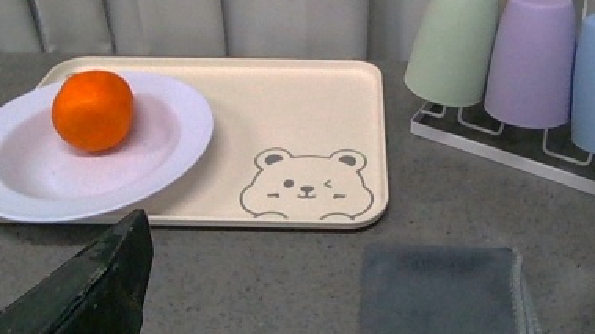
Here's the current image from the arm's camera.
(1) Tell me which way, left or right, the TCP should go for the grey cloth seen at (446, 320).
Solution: right
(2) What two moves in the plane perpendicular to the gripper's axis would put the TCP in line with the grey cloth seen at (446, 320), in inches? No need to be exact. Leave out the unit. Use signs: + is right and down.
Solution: [2, 11]
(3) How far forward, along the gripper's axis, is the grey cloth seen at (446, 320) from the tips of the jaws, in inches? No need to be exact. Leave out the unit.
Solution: 9
